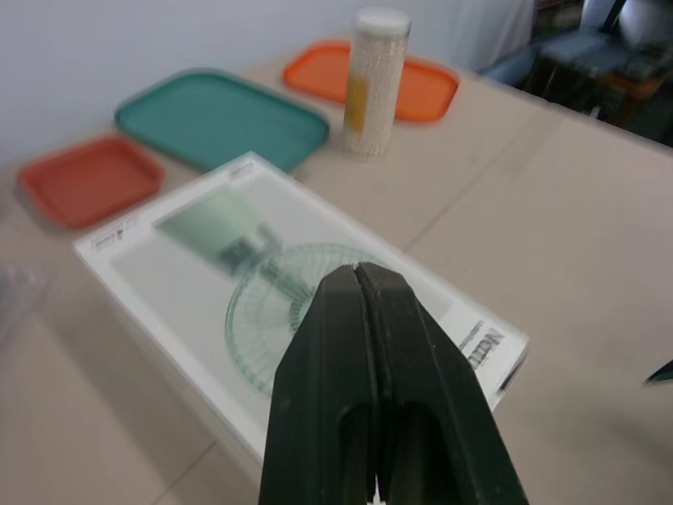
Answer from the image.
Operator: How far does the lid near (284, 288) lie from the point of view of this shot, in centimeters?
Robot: ~25.1 cm.
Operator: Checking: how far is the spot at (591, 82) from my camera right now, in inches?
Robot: ~40.4 in.
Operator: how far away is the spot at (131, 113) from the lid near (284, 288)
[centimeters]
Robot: ~39.7 cm.
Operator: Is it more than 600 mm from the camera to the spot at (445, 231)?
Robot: No.
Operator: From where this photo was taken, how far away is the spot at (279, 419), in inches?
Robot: ~2.3 in.
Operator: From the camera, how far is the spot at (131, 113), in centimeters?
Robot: ~51.3 cm.
